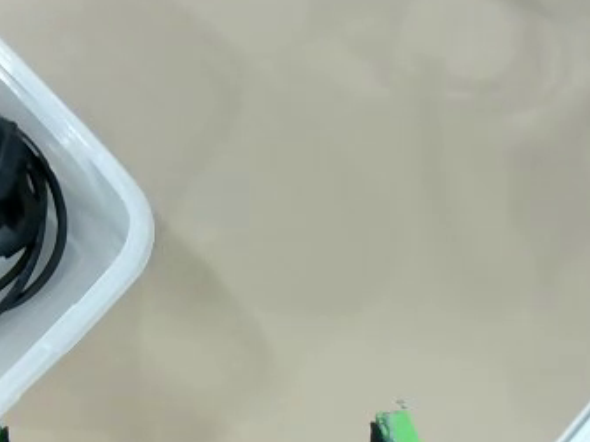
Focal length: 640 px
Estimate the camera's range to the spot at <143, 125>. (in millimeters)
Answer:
I'd say 429 millimeters.
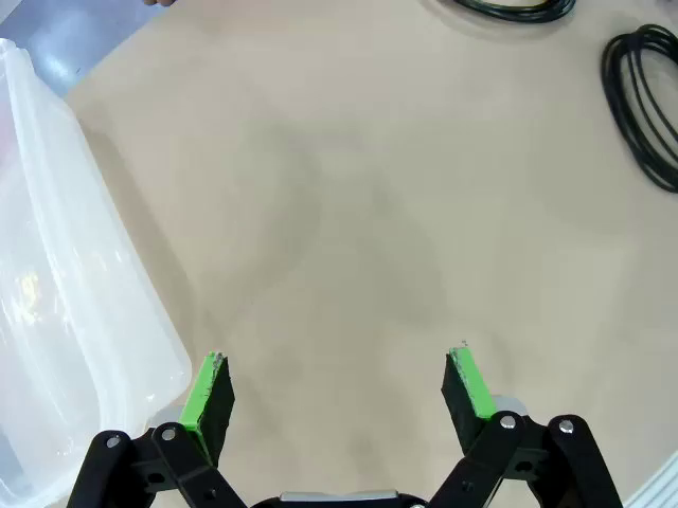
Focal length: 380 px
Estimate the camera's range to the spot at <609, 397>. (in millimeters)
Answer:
I'd say 214 millimeters.
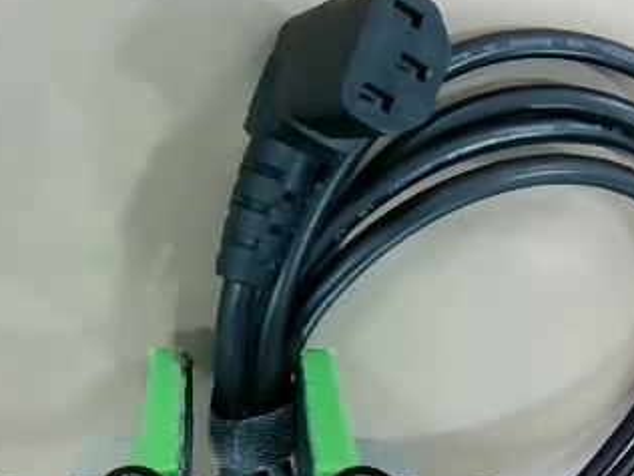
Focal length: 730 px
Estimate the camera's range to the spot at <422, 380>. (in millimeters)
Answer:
I'd say 178 millimeters.
